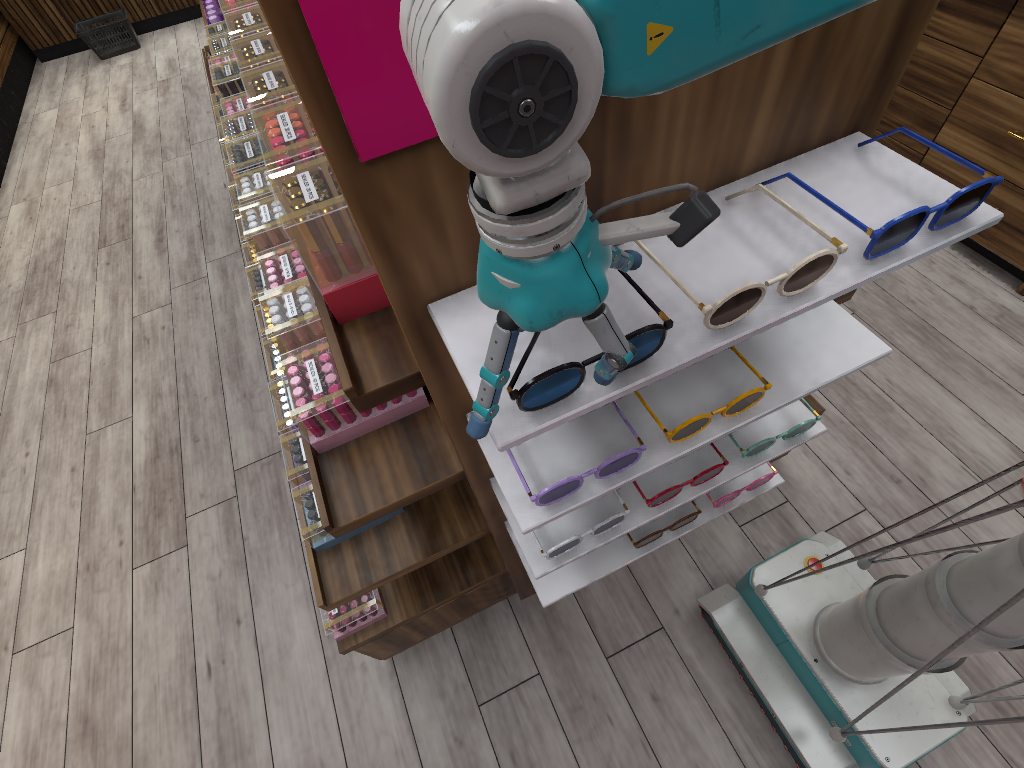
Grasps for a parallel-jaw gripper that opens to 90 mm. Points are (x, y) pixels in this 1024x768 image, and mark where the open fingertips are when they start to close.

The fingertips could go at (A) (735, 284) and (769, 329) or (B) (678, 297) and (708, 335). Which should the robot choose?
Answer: A

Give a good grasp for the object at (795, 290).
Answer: [[756, 278], [784, 317]]

